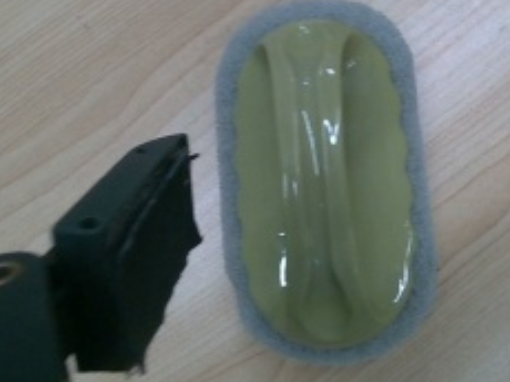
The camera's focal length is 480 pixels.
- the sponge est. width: 8.4cm
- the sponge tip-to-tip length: 15.3cm
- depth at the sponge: 15.9cm
